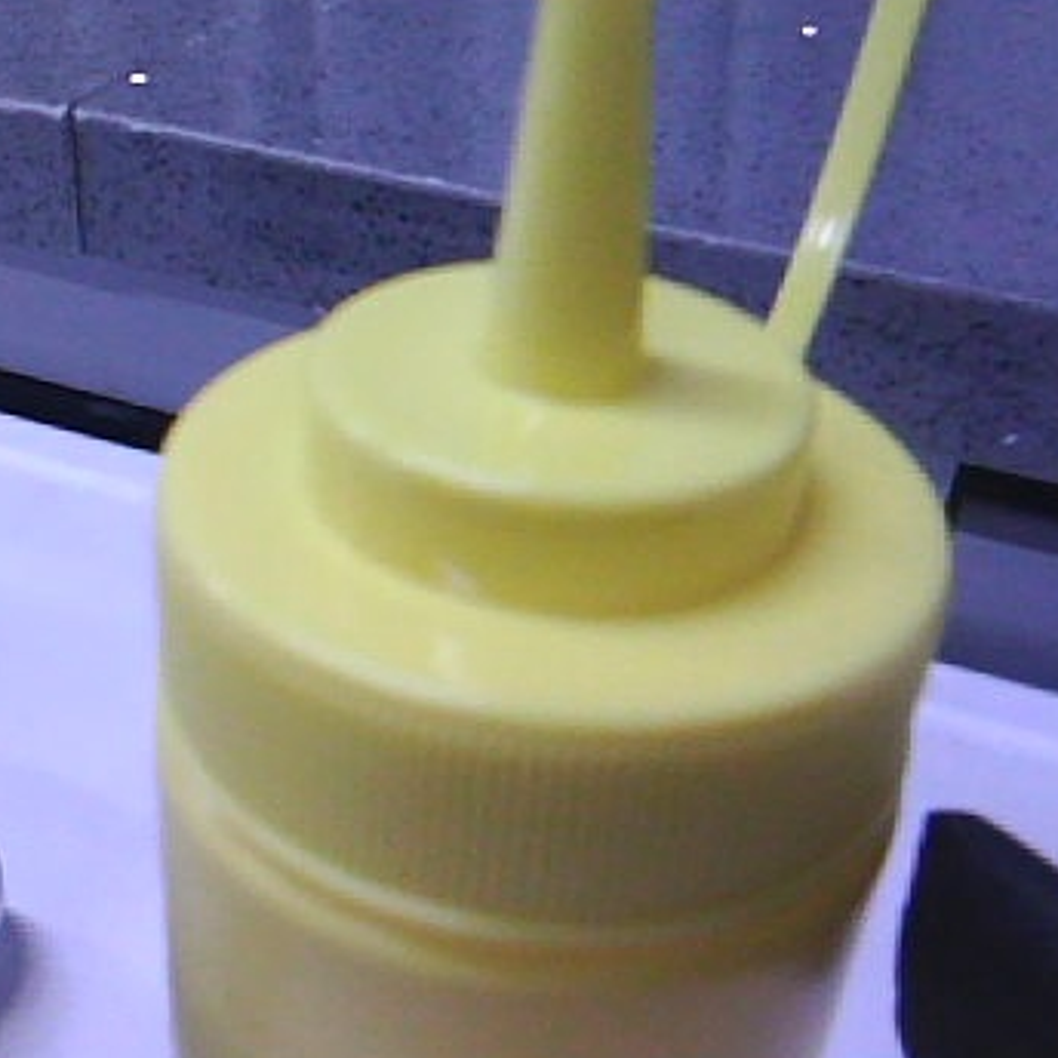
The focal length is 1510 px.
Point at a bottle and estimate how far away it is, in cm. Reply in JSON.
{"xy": [558, 592], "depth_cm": 9.6}
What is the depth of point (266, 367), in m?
0.128
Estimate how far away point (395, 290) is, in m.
0.121
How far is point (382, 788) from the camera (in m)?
0.098
